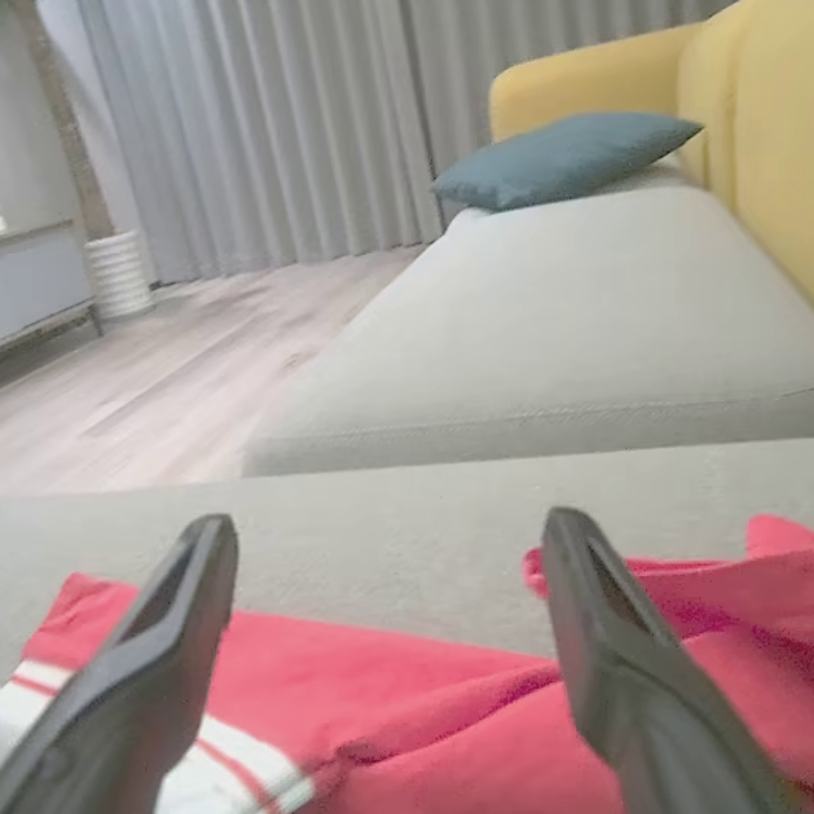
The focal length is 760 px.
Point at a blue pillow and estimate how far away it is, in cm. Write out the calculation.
Pixel: (581, 153)
Edge pixels: (452, 200), (677, 118)
Apparent size = sqrt((677 - 452)**2 + (200 - 118)**2) = 239 px
True size ~ 51.4 cm
Depth = focal length * true size / apparent size = 760 * 51.4 / 239 = 163.4 cm
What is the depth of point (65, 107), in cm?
334.5
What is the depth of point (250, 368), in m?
2.28
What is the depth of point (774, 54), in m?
0.99
